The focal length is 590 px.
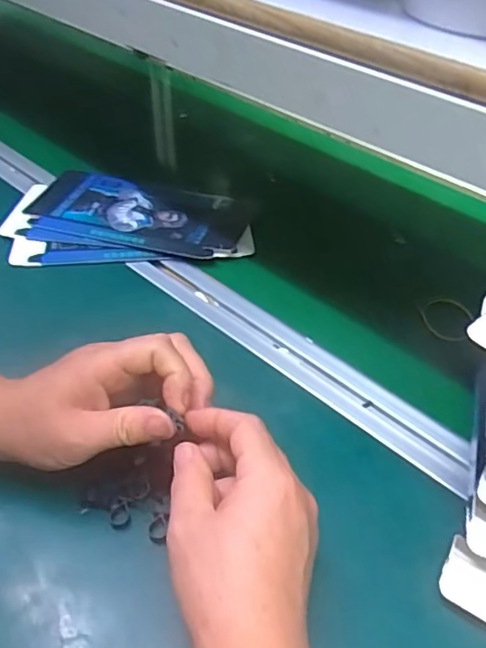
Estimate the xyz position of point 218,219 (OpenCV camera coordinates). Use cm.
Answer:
(-2.4, -10.3, 57.5)

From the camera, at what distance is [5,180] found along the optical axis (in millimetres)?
646

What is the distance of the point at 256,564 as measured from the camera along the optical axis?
0.253 m

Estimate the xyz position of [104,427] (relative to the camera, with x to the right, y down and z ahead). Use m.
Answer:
(-0.078, 0.058, 0.329)

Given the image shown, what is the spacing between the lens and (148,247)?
54.1 cm

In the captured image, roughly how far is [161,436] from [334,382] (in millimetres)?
161

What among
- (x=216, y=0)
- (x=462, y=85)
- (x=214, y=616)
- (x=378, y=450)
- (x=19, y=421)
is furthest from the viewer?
(x=378, y=450)

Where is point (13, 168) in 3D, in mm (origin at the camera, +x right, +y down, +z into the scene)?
(-258, -175, 663)

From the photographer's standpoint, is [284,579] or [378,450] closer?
[284,579]

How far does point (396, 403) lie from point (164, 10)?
1.042 ft

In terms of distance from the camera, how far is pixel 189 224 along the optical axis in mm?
562

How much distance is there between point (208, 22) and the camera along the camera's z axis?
37.4 centimetres

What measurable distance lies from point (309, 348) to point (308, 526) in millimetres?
205

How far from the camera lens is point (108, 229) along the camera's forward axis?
0.556 meters

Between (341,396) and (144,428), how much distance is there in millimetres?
163

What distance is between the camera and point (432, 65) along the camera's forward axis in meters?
0.288

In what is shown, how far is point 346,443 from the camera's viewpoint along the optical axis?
0.415m

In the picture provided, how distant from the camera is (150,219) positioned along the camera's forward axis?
0.568m

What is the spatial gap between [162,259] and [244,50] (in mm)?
218

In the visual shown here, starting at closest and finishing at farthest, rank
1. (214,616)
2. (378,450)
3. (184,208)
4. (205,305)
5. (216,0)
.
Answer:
1. (214,616)
2. (216,0)
3. (378,450)
4. (205,305)
5. (184,208)

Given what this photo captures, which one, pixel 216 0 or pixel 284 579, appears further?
pixel 216 0

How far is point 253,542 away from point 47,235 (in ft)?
1.294
